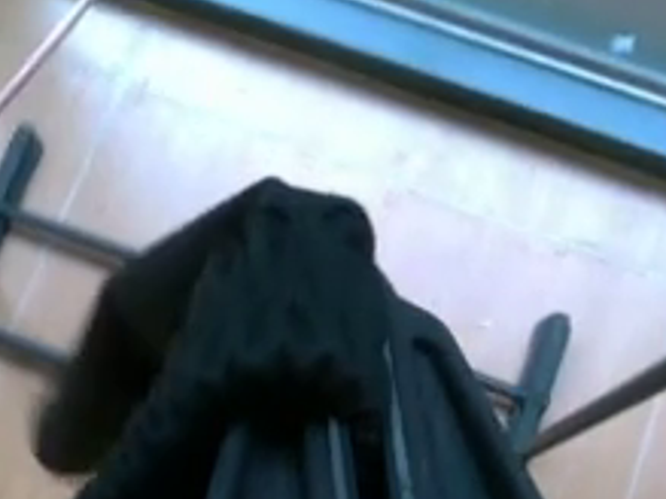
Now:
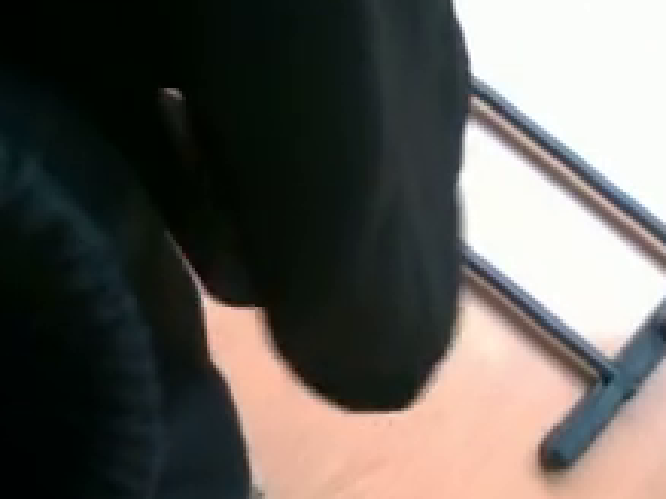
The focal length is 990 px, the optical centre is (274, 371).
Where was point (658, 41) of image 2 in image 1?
[410, 235]
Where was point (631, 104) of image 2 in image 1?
[408, 295]
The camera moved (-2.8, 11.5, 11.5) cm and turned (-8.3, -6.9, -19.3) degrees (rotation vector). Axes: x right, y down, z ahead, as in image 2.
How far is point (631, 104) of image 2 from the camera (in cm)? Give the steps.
In image 1: (408, 295)
Lens distortion: small
With the camera's turn undone = (408, 295) rotated by (8.3, 6.9, 19.3) degrees = (577, 219)
Parallax in y = 219 − 104 = 115 px
Pixels from centre = 219 − 371 = -152 px
Depth = (focal length × move down − pixels from centre × move ahead) / parallax = (990 × 11.5 − (-152) × 11.5) / 115 = (11385 − (-1748)) / 115 = 13133 / 115 = 114.2 cm
